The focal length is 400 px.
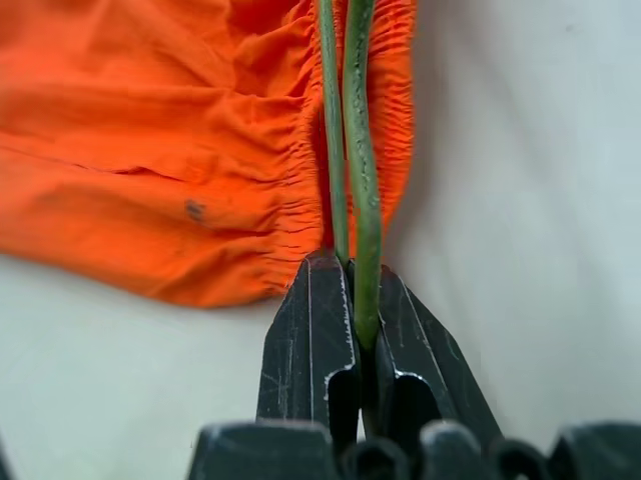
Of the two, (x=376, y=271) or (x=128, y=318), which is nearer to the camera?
(x=376, y=271)

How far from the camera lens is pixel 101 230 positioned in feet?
0.495

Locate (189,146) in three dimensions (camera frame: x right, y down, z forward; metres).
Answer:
(-0.046, -0.034, 0.145)

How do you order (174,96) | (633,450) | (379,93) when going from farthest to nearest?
(174,96) > (379,93) > (633,450)

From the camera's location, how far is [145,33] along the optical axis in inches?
6.61

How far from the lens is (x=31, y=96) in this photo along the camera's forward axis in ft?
0.569

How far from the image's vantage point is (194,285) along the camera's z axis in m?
0.136

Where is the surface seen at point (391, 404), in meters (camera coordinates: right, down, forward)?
(0.012, 0.026, 0.062)

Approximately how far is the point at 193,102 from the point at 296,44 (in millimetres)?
45

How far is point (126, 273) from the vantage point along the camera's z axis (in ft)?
0.474

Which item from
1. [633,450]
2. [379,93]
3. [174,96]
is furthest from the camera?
[174,96]

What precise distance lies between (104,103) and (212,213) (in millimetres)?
81

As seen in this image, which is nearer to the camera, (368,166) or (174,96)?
(368,166)

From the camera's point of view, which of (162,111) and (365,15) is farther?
(162,111)

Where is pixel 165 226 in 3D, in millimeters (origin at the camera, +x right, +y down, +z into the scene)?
(-53, -4, 140)

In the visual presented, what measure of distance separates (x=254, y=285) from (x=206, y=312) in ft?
0.116

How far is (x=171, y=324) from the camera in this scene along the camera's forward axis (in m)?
0.161

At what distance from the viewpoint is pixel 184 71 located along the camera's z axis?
15.8cm

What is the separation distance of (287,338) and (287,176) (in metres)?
0.069

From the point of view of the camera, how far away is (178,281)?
136 mm

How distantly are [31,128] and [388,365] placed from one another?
0.632 feet

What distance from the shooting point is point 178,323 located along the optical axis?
0.525ft
